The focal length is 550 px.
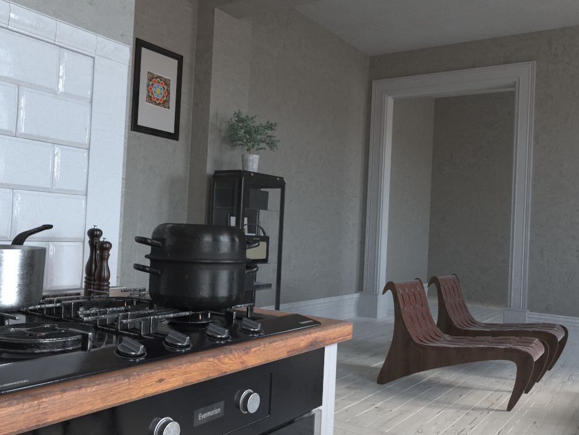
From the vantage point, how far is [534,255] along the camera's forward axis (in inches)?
228

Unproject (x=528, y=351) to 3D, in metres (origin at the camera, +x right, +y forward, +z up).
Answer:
(1.47, 3.34, -0.82)

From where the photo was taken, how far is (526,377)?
10.7ft

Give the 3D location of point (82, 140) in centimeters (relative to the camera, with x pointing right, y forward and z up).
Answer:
(-53, 143, 19)

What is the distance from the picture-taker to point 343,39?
6477mm

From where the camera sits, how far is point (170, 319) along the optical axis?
99 centimetres

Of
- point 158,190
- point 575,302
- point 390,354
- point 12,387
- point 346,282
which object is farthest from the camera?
point 346,282

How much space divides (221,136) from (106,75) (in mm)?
3059

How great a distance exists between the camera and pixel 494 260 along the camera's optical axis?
327 inches

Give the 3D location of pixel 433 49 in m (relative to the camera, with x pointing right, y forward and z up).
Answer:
(1.71, 6.56, 2.00)

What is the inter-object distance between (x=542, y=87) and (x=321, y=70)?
2379 mm

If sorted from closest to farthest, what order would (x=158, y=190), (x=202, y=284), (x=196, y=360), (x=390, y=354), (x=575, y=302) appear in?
(x=196, y=360)
(x=202, y=284)
(x=390, y=354)
(x=158, y=190)
(x=575, y=302)

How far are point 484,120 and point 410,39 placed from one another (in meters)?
2.74

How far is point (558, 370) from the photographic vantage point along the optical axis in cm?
441

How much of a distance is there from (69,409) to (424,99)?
861cm

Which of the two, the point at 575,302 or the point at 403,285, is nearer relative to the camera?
the point at 403,285

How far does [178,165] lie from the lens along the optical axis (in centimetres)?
442

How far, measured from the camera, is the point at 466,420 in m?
3.10

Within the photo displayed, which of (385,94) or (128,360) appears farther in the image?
(385,94)

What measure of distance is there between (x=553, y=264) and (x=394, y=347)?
9.31ft

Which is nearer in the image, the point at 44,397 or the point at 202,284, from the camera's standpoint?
the point at 44,397

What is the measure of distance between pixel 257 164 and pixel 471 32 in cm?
324

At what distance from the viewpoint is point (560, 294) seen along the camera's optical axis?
5.63 m
